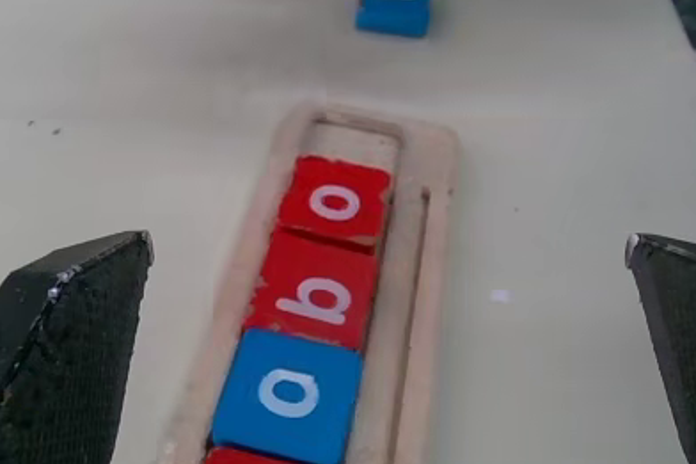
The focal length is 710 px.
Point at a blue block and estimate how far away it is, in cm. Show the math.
Pixel: (288, 395)
Opposite edges: (225, 383), (351, 412)
Size in the image = sqrt((351 - 225)**2 + (412 - 383)**2) = 129 px
True size ~ 3.2 cm
Depth = focal length * true size / size in the image = 710 * 3.2 / 129 = 17.6 cm
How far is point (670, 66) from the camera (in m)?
0.293
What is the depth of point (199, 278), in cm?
20.7
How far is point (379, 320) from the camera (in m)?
0.195
